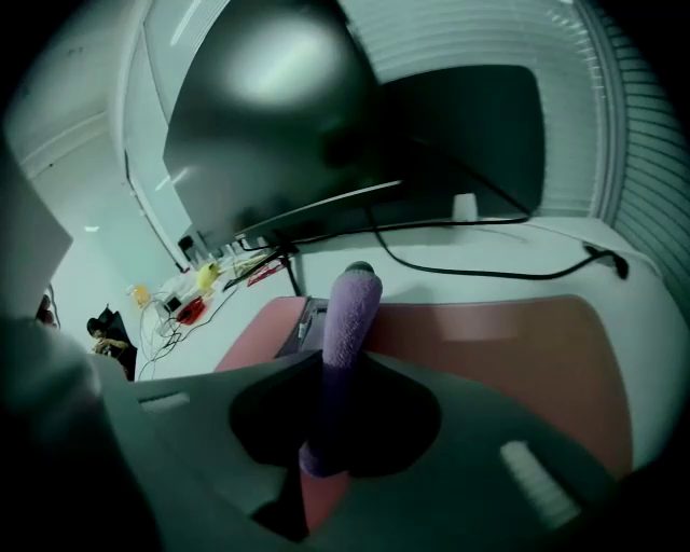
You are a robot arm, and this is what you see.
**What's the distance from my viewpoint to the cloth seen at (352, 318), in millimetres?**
~93 millimetres.

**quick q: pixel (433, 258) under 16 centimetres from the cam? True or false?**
False.

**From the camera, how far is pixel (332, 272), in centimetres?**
~29.6 centimetres.

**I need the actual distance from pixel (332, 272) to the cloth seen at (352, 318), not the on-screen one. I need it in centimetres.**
~20.7 centimetres.

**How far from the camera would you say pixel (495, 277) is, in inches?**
~6.2 inches.

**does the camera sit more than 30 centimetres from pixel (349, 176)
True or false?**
False.

